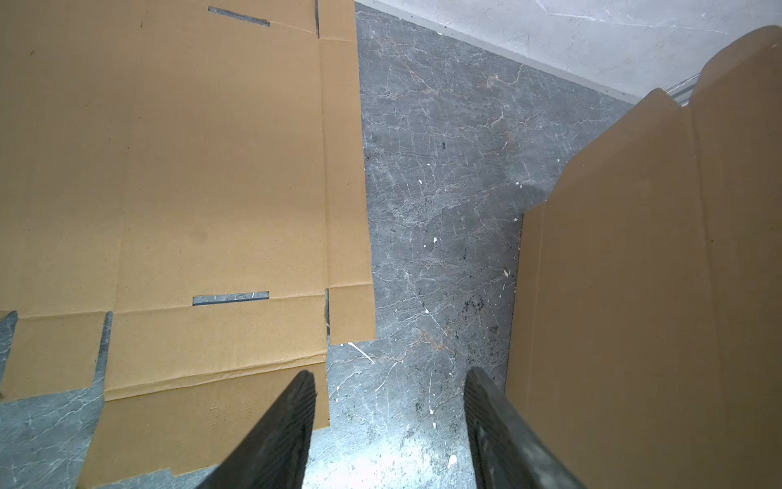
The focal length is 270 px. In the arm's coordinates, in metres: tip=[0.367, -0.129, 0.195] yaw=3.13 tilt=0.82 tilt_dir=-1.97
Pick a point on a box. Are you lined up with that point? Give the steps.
Box: at (183, 153)
Spot straight below the gripper: (315, 343)
Error right in the image ≈ -0.126 m
Error up in the image ≈ 0.154 m
Image right, in the arm's axes = (cos(yaw), sin(yaw)) = (cos(3.13), sin(3.13)) = (-1.000, 0.012)
Image up, in the arm's axes = (-sin(yaw), cos(yaw)) = (-0.012, -1.000)
Move = error right × image right + error up × image up = -0.126 × (-1.000, 0.012) + 0.154 × (-0.012, -1.000) = (0.124, -0.156) m
Goal = tip + move = (0.367, -0.129) + (0.124, -0.156) = (0.491, -0.285) m
Length of the move = √(0.124² + (-0.156)²) = 0.199 m
Lined up (within 0.02 m)? 0.199 ≥ 0.02, so no
